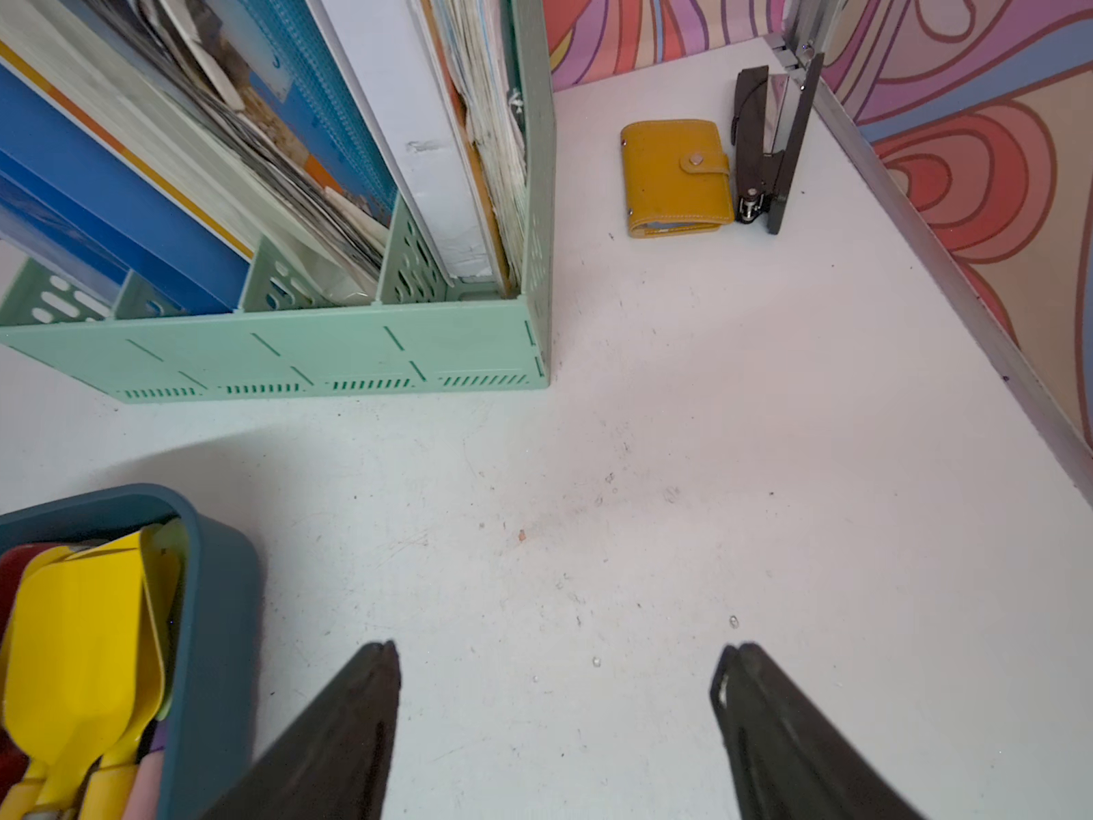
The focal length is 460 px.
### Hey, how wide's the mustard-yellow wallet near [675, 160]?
That'd be about 8.4 cm.

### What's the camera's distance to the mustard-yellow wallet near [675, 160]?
I'd say 38.0 cm.

